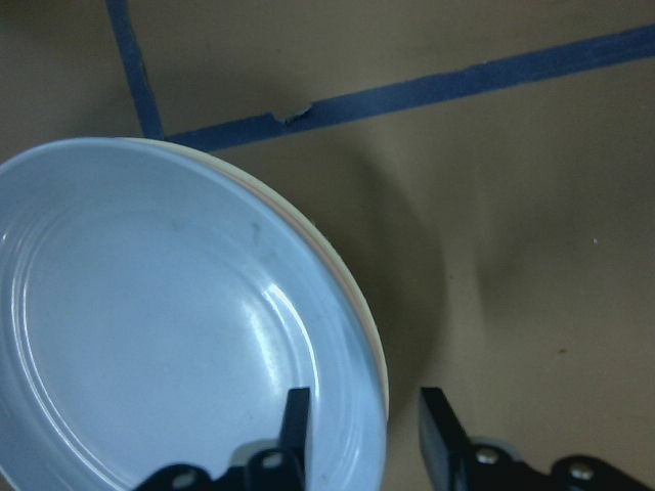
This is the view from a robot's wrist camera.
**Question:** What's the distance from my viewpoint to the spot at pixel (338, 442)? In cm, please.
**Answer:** Roughly 19.4 cm

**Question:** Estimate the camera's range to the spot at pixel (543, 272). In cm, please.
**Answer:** Roughly 18.2 cm

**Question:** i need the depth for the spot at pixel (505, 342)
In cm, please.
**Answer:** Roughly 19.3 cm

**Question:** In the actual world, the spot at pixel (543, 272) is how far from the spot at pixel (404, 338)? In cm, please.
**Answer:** Roughly 6.1 cm

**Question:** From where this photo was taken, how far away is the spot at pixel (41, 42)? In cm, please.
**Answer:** Roughly 20.2 cm

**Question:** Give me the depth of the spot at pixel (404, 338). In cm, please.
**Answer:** Roughly 20.2 cm

